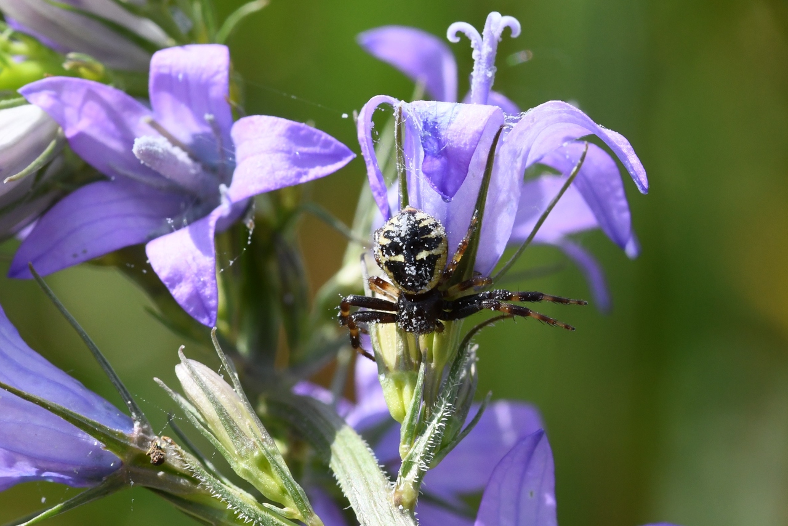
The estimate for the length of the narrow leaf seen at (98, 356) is one centimetre.
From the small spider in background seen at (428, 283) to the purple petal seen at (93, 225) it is two centimetres.
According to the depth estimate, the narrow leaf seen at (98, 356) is seven centimetres from the camera.
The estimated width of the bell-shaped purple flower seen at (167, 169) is two centimetres.
